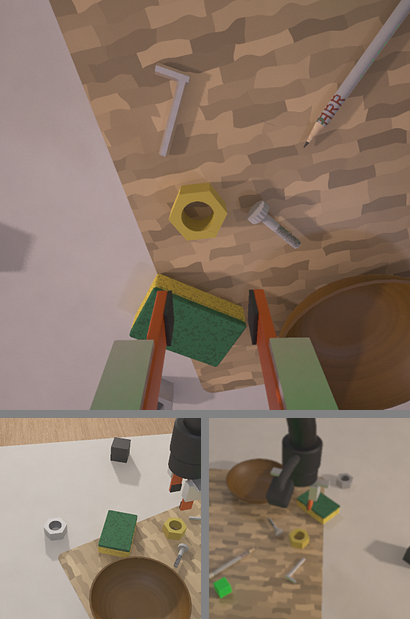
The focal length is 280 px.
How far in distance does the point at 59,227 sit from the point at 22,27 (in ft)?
0.478

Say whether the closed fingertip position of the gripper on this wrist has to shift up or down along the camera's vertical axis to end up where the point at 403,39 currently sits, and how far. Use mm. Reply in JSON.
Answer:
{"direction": "up", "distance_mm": 158}

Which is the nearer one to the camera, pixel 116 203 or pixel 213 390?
pixel 116 203

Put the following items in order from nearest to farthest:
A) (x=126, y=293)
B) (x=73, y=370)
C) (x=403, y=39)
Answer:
(x=403, y=39), (x=126, y=293), (x=73, y=370)

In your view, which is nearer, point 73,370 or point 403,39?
point 403,39

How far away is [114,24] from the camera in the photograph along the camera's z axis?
0.598 feet

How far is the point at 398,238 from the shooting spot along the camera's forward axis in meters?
0.244

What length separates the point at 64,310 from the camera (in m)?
0.275

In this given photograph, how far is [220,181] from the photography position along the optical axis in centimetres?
22.3

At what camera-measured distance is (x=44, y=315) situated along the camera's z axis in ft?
0.909

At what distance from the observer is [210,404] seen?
1.080 ft

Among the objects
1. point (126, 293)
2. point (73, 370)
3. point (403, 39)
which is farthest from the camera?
point (73, 370)

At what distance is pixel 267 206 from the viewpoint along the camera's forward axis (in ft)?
0.714

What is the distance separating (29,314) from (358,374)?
1.087 feet

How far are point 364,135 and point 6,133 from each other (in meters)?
0.263

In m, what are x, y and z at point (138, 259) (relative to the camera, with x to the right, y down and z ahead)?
(-0.059, 0.048, 0.252)

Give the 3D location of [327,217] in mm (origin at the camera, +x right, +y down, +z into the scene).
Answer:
(101, 11, 236)

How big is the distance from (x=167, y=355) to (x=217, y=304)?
0.309 feet

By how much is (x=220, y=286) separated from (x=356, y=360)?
6.45 inches

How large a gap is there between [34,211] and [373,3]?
0.284m

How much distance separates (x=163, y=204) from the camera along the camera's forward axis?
0.231 meters

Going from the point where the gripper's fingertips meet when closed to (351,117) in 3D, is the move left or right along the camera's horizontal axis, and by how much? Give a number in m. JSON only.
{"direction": "right", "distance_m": 0.103}

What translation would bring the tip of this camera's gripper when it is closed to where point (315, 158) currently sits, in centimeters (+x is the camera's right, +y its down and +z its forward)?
(8.2, -8.6, 7.3)

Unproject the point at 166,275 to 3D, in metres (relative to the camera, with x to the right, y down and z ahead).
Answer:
(-0.035, 0.064, 0.258)

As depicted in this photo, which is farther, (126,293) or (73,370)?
(73,370)

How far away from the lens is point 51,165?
0.718 feet

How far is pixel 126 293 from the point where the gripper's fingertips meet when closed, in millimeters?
148
